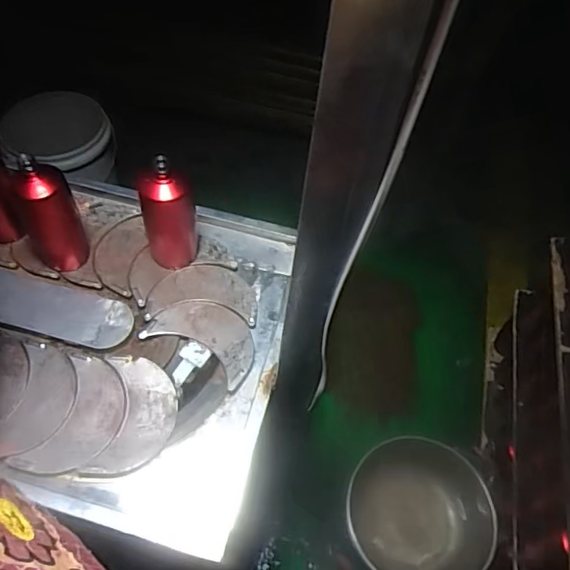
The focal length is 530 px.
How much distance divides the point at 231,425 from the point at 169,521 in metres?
0.151

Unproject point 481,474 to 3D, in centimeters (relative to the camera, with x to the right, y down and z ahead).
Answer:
(46.1, 44.7, 124.1)

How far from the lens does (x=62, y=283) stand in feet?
2.827

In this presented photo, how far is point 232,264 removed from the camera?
906 millimetres

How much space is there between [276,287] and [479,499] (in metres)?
0.732

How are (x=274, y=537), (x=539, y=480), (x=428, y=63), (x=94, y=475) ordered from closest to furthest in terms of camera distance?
(x=428, y=63) → (x=94, y=475) → (x=539, y=480) → (x=274, y=537)

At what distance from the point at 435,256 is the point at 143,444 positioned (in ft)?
4.254

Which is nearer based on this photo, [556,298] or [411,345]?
[556,298]

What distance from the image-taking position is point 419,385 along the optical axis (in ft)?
5.202

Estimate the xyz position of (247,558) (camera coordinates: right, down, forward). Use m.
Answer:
(-0.090, 0.666, 1.283)

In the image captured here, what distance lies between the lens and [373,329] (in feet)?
5.550

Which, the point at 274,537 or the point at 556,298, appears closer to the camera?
the point at 556,298

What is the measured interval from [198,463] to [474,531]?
77.1 cm

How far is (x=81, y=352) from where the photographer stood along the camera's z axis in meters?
0.797

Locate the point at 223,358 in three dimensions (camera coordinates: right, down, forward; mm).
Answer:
(-94, 114, 811)

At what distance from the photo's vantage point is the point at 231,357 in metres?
0.808

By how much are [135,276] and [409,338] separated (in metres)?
1.036

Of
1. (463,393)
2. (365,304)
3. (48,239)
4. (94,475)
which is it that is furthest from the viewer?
(365,304)

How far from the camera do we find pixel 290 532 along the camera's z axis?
4.365 feet

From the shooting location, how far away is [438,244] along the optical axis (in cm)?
177.1

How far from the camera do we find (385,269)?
1.765m

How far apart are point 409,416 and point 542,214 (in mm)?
737

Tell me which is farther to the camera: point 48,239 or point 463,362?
point 463,362
